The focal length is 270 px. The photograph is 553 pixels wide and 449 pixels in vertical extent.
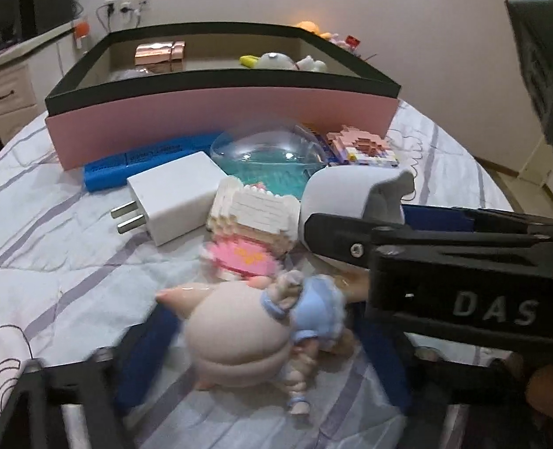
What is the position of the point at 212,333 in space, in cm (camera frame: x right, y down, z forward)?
(-1.9, 3.4, 7.8)

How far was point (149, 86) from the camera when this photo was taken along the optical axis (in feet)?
0.451

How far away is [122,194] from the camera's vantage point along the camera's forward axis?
0.144m

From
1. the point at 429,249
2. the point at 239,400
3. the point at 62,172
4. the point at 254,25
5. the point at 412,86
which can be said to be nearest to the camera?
the point at 429,249

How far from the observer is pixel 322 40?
0.936ft

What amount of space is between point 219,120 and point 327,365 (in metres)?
0.160

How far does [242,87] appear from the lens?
16.0 cm

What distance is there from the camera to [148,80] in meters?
0.134

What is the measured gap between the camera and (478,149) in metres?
1.795

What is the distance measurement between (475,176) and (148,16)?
140.3 cm

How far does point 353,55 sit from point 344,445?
1.046 feet

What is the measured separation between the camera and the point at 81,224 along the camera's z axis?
124 millimetres

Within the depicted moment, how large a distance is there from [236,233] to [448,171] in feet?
0.745

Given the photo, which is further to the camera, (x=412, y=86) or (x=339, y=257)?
(x=412, y=86)

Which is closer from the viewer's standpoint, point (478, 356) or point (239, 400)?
point (239, 400)

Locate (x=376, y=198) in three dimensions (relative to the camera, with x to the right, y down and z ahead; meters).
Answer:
(0.044, -0.011, 0.113)

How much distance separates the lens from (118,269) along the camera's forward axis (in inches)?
4.47

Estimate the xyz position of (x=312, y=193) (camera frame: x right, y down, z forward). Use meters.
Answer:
(0.017, -0.015, 0.127)

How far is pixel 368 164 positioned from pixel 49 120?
21.6 cm

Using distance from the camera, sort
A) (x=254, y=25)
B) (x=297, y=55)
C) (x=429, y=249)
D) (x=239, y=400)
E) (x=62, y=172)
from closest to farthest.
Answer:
1. (x=429, y=249)
2. (x=239, y=400)
3. (x=62, y=172)
4. (x=254, y=25)
5. (x=297, y=55)

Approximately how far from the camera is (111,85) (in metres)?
0.127

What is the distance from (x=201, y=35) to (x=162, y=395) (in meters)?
0.387

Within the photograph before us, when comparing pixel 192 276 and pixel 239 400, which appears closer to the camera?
pixel 239 400
